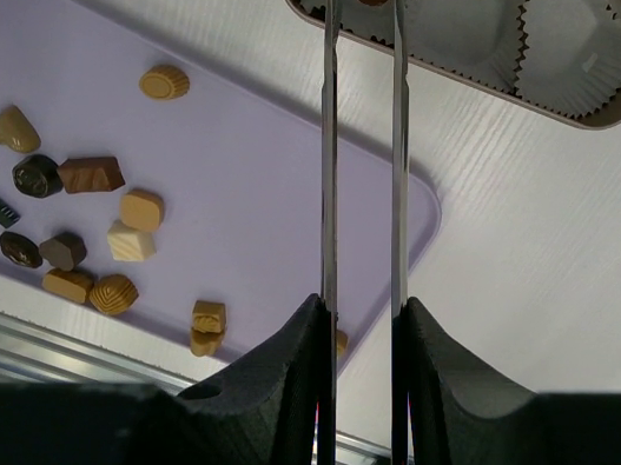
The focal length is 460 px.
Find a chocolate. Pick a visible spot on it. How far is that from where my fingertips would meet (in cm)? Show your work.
Where the fingertips would meet: at (364, 301), depth ≈ 14.9 cm
Chocolate: at (81, 174), depth ≈ 29.5 cm
Forward = object depth − fingertip depth = 29.5 − 14.9 = 14.6 cm
Right of the fingertips ≈ -18.5 cm
Down from the fingertips ≈ -6.4 cm
Distance = √(forward² + right² + down²) = √(14.6² + (-18.5)² + (-6.4)²) = 24.4 cm
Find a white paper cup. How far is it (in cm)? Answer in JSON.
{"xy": [581, 52], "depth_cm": 25.9}
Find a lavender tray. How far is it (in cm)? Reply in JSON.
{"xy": [231, 160], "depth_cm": 30.2}
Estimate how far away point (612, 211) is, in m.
0.313
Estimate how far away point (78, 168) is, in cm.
29.4
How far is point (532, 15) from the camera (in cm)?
24.9
